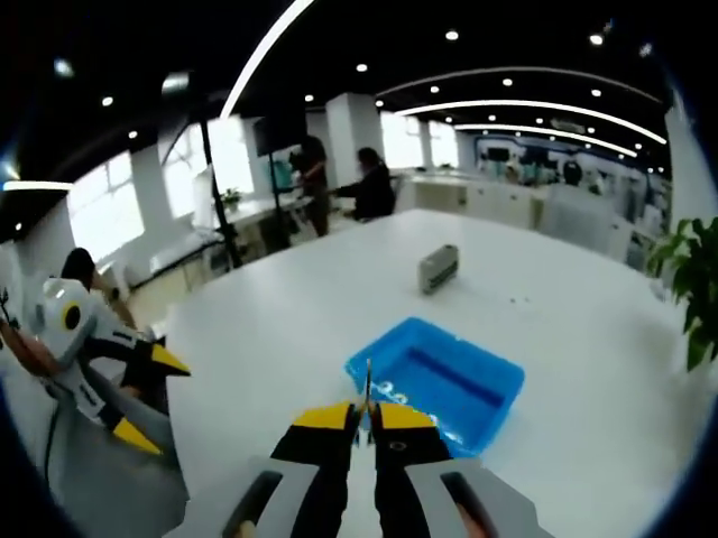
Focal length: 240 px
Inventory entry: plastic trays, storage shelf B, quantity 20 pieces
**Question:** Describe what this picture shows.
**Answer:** A gripper with yellow-tipped fingers reaches over a white table holding a blue tray and a small grey block-like object, in a bright office with people in the background.

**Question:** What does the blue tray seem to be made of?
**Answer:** Plastic

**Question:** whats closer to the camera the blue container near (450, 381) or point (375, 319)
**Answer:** The blue container near (450, 381)

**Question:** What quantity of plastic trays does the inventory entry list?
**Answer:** The entry lists 20 pieces.

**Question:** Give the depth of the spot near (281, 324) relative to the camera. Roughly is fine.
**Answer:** ~16 in

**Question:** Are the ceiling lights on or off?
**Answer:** On

